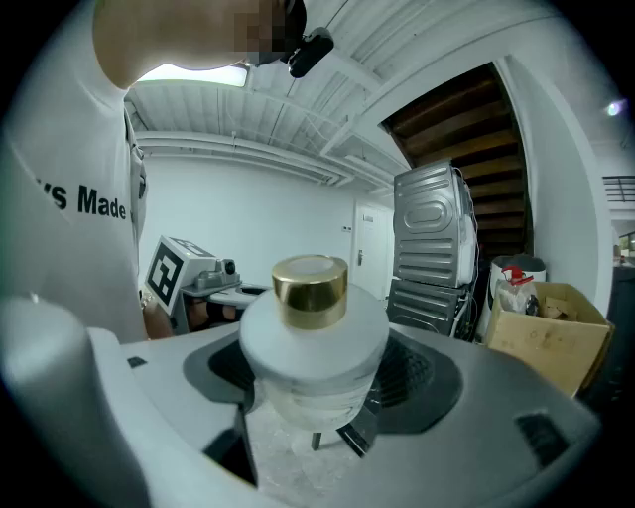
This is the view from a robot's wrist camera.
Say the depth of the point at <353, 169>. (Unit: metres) 2.257 m
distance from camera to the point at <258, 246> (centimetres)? 204.6 cm
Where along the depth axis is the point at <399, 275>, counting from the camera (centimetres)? 105.3 cm
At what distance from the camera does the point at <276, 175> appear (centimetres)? 211.0 cm
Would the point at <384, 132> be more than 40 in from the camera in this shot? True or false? True
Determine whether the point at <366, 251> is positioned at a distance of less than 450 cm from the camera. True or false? True
